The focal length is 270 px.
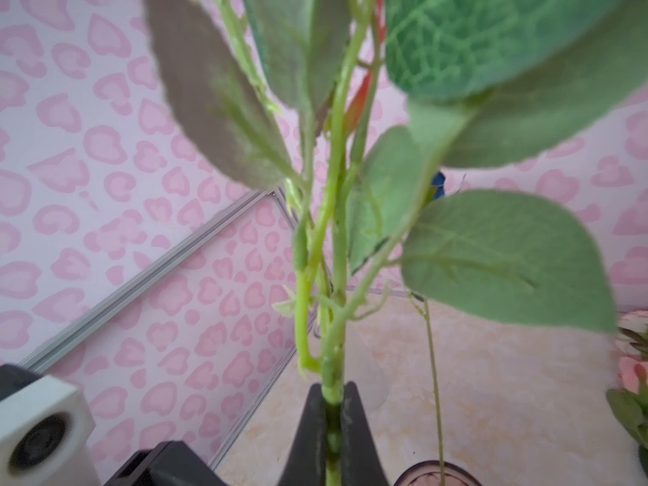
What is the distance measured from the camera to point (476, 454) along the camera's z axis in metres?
0.408

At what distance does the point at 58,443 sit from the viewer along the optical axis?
0.417 feet

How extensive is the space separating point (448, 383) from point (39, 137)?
0.853 metres

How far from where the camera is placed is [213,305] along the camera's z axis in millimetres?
701

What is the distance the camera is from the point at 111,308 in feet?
1.740

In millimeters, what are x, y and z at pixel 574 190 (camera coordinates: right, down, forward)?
(399, -79, 421)

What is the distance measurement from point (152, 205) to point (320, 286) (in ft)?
2.135

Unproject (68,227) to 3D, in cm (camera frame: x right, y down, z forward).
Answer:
(-47.4, -2.8, 51.6)

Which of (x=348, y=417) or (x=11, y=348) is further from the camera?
(x=11, y=348)

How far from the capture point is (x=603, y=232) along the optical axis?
430 millimetres

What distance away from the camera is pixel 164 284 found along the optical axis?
2.045ft

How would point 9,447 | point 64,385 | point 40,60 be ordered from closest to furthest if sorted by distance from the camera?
point 9,447 < point 64,385 < point 40,60

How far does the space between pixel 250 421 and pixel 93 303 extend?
16.40 inches

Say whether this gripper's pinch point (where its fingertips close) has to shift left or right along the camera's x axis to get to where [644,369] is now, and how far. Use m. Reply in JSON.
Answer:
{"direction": "right", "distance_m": 0.434}

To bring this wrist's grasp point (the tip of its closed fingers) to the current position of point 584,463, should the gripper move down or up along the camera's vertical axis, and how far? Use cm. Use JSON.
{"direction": "down", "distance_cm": 22.3}

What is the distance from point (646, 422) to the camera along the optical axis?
33.2 centimetres

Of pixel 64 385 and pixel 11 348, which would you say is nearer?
pixel 64 385

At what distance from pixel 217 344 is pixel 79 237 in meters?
0.365

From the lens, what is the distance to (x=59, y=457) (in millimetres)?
127

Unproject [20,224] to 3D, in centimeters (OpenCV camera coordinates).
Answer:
(-51.6, -2.9, 47.4)

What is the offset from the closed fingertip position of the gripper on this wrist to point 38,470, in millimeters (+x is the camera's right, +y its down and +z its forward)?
(-125, 42, 26)

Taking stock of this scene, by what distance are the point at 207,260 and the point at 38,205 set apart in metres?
0.308

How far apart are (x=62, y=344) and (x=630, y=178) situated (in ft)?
3.077

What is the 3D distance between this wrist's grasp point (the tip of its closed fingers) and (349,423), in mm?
22

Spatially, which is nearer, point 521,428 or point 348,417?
point 348,417

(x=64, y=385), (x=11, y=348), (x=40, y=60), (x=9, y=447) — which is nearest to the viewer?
(x=9, y=447)

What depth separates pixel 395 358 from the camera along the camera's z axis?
606 mm
